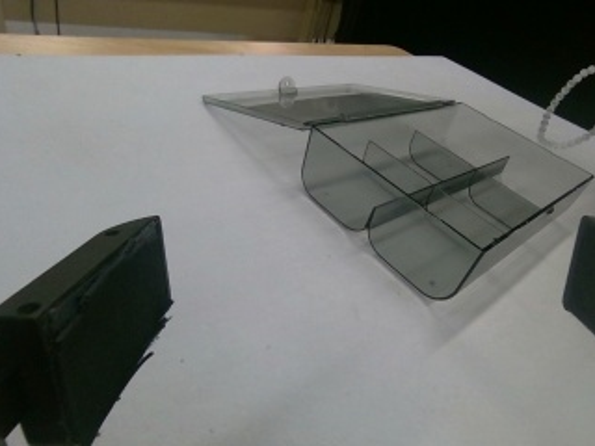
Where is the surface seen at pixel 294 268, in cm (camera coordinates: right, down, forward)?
(-0.1, 2.4, 21.1)

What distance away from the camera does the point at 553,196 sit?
30.8 cm

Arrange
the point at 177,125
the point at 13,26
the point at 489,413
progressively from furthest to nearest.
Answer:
the point at 13,26, the point at 177,125, the point at 489,413

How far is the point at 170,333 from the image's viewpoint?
0.167m

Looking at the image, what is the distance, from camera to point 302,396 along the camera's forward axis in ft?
0.516

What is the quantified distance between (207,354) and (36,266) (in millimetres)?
83

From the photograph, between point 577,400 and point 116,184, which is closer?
point 577,400

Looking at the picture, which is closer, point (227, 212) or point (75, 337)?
point (75, 337)

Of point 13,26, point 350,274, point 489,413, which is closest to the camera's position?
point 489,413

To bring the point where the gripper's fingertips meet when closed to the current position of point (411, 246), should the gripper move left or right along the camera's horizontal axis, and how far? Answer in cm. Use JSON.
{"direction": "right", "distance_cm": 4.3}

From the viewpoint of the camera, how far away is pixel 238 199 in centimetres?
24.4

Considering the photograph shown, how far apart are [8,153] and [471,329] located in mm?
266

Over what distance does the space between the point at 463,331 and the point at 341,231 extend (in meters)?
0.088

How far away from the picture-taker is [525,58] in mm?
1019

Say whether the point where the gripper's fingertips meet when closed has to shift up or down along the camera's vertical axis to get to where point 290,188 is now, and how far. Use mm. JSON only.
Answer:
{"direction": "up", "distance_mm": 25}

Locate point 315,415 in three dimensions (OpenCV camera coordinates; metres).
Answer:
(0.007, 0.073, 0.153)

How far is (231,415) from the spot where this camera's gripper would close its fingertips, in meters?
0.086

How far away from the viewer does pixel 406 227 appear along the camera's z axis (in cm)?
20.8

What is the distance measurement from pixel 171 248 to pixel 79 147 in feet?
0.328

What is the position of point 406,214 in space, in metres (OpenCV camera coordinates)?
(0.056, -0.004, 0.205)

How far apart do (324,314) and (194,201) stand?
10.0 centimetres

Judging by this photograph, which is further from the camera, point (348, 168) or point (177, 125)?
point (177, 125)

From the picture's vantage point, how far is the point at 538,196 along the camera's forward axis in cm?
31.8

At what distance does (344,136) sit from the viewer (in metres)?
0.266

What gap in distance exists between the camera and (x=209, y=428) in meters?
0.142

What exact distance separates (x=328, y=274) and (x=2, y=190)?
0.548ft

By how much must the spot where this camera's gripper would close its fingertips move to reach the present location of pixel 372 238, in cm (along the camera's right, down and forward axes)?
(2.6, 0.7, 11.9)
